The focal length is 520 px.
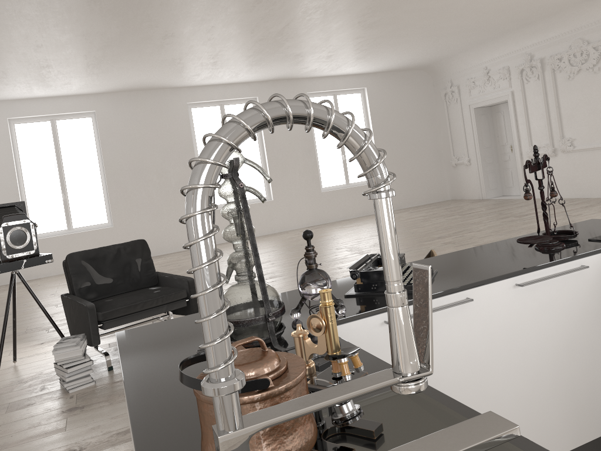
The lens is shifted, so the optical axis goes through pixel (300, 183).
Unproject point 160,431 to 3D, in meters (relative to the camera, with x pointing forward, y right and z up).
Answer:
(1.14, -0.31, -0.54)

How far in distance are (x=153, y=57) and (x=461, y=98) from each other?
27.8ft

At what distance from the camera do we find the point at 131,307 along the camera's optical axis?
174 inches

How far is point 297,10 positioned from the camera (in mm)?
7771

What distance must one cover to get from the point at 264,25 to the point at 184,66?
8.46ft

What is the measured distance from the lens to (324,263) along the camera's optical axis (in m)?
7.77

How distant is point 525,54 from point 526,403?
11.2 metres

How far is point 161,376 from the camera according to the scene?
4.86 feet

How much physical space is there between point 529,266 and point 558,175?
10.5m

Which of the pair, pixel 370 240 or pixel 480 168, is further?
pixel 480 168

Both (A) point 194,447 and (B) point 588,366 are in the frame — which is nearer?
(A) point 194,447

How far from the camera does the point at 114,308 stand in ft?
14.3

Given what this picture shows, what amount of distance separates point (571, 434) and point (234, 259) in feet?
5.39

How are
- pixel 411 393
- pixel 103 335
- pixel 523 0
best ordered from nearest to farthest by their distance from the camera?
1. pixel 411 393
2. pixel 103 335
3. pixel 523 0

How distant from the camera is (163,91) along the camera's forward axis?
1216 cm

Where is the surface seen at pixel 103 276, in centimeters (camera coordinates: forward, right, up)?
(502, -190, -89)

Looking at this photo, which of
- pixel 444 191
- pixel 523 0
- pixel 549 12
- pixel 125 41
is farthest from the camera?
pixel 444 191

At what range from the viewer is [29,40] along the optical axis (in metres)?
7.33

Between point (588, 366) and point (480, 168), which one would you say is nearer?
point (588, 366)

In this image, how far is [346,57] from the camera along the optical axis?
11.6 m

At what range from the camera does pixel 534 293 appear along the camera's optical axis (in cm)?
211

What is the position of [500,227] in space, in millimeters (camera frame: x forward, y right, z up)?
(8726, 3371, -733)

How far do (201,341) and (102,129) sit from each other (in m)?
10.8
